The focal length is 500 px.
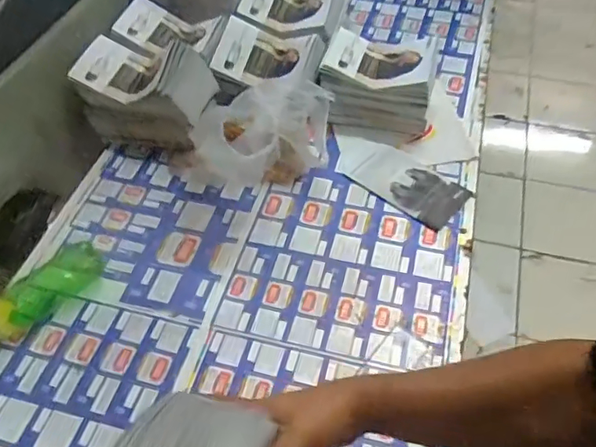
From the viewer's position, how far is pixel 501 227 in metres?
1.587

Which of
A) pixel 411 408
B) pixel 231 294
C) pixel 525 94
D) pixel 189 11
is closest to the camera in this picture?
pixel 411 408

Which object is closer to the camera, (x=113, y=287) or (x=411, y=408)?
(x=411, y=408)

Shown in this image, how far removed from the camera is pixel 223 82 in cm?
89.8

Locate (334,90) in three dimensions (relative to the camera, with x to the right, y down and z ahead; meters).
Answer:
(0.061, -0.218, 0.817)

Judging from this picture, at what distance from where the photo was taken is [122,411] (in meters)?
0.593

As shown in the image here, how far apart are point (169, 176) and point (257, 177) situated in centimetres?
21.9

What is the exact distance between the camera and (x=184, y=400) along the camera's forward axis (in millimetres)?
412

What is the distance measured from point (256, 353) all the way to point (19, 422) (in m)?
0.274

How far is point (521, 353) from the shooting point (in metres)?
0.421

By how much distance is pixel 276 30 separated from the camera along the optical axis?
94.1 centimetres

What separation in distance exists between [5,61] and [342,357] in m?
0.705

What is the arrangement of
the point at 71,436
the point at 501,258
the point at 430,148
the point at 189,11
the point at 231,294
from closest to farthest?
the point at 71,436, the point at 231,294, the point at 430,148, the point at 189,11, the point at 501,258

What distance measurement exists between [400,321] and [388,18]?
2.423 ft

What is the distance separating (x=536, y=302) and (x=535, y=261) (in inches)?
5.48

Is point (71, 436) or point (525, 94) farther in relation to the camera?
point (525, 94)

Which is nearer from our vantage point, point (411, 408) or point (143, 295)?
point (411, 408)

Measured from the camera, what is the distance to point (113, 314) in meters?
0.666

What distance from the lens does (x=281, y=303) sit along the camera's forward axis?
66.3 centimetres

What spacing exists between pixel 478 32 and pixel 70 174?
0.854 metres

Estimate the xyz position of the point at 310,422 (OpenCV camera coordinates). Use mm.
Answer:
(11, 162, 414)

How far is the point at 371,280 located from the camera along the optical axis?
679mm

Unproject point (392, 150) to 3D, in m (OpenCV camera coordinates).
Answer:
(0.157, -0.122, 0.826)
